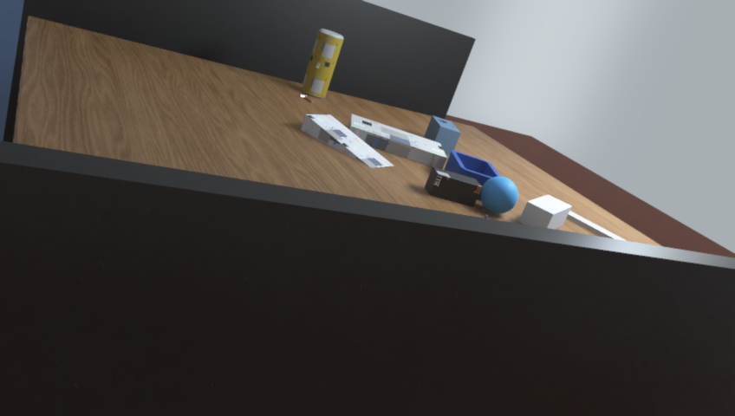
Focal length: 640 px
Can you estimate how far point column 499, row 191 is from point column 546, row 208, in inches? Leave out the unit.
3.2
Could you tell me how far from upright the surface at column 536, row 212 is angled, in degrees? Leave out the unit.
1
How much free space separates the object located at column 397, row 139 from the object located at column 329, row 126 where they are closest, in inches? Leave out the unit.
0.3
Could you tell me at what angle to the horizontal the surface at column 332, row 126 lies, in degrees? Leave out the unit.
10
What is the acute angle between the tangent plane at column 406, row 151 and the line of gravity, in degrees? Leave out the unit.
0
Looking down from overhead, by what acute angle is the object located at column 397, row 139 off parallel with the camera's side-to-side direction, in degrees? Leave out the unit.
1
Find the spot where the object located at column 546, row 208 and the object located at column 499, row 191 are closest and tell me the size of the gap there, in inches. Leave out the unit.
0.6
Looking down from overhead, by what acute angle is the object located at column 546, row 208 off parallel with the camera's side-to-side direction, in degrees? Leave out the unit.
56
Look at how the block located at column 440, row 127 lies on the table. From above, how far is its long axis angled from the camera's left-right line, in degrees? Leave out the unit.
84
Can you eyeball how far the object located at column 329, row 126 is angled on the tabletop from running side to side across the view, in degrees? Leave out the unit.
36
